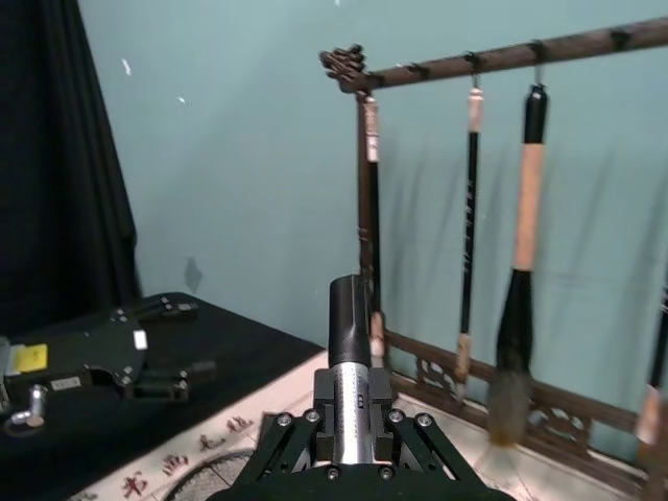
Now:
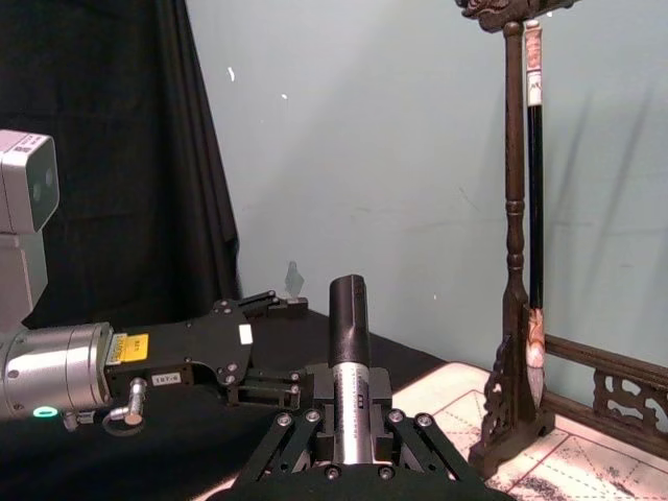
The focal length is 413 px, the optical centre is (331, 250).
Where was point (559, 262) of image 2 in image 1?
[407, 269]
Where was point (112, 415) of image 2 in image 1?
[13, 420]
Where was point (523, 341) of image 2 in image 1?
[370, 336]
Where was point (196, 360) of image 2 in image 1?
[94, 365]
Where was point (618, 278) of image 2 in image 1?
[445, 283]
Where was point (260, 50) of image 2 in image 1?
[156, 51]
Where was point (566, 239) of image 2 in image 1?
[411, 252]
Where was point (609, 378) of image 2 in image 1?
[423, 362]
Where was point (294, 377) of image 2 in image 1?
[183, 374]
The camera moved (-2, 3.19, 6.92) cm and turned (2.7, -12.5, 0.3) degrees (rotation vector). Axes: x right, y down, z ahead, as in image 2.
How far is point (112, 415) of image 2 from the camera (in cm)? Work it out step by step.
In image 1: (13, 420)
Lens distortion: small
Corrected for the turn = (13, 420) rotated by (-2.7, 12.5, -0.3) degrees = (134, 421)
Shift in x = 134 - 112 = 22 px
Pixels from centre = 134 - 331 = -197 px
Depth = (focal length * move right - pixels from centre * move ahead) / shift = (413 * (-2) - (-197) * 6.92) / 22 = (-826 - (-1363.24)) / 22 = 537.24 / 22 = 24.4 cm
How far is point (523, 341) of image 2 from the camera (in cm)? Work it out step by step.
In image 1: (370, 336)
Lens distortion: small
Corrected for the turn = (370, 336) rotated by (-2.7, 12.5, -0.3) degrees = (466, 361)
Shift in x = 466 - 523 = -57 px
Pixels from centre = 466 - 331 = 135 px
Depth = (focal length * move right - pixels from centre * move ahead) / shift = (413 * (-2) - 135 * 6.92) / (-57) = (-826 - 934.2) / (-57) = -1760.2 / (-57) = 30.9 cm
